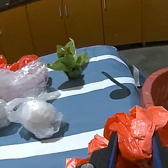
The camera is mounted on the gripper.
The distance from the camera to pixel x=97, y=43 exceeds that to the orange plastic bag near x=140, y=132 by 63.8 inches.
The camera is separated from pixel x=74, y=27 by 63.9 inches.
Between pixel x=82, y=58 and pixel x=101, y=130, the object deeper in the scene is pixel x=82, y=58.
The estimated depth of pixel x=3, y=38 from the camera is 63.7 inches.
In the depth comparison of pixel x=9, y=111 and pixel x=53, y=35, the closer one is pixel x=9, y=111.
